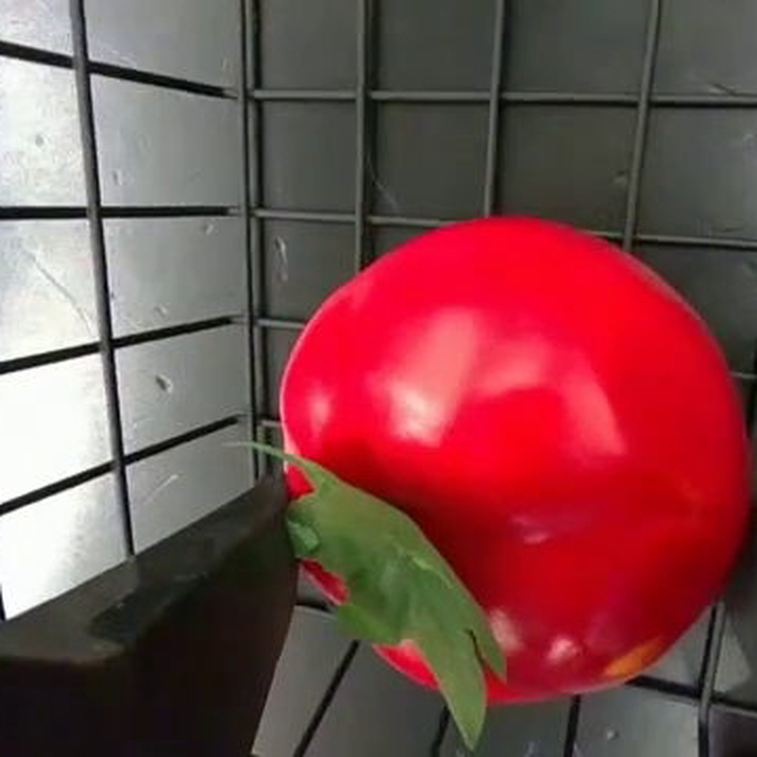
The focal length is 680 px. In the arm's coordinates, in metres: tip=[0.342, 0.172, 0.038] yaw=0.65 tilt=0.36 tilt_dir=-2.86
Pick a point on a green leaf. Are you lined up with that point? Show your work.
Green leaf: pixel (390, 564)
Where the gripper would land: (508, 503)
Gap right in the picture ≈ -0.005 m
Gap up in the picture ≈ 0.005 m (measured parallel to the ground, though from here the point appears below the landing spot)
Picture right, in the arm's axes = (cos(yaw), sin(yaw)) = (cos(0.65), sin(0.65)) = (0.796, 0.605)
Picture up, in the arm's axes = (-sin(yaw), cos(yaw)) = (-0.605, 0.796)
Move = gap right × picture right + gap up × picture up = -0.005 × (0.796, 0.605) + 0.005 × (-0.605, 0.796) = (-0.007, 0.001) m
Target = tip + move = (0.342, 0.172) + (-0.007, 0.001) = (0.335, 0.173) m
Distance to move = √((-0.007)² + 0.001²) = 0.007 m
Lined up (within 0.02 m)? 0.007 < 0.02, so yes
